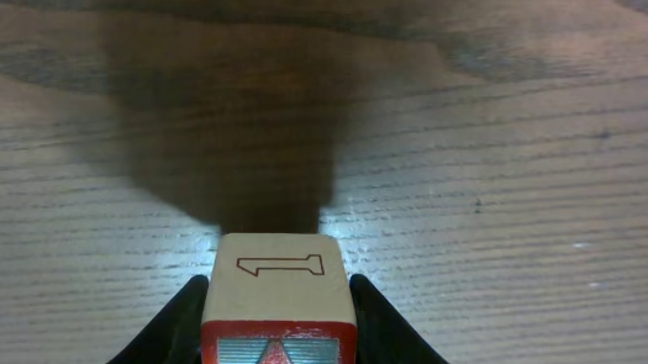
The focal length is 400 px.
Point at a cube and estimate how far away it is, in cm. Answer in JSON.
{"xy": [278, 331], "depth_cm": 7.2}
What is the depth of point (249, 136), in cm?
10.3
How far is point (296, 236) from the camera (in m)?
0.097
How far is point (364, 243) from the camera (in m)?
0.116
